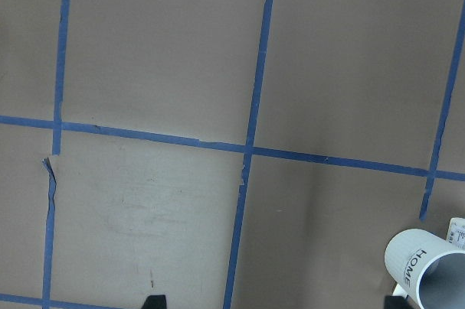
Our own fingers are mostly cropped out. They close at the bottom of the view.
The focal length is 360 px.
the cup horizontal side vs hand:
Right.
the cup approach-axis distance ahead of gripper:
28.4 centimetres.
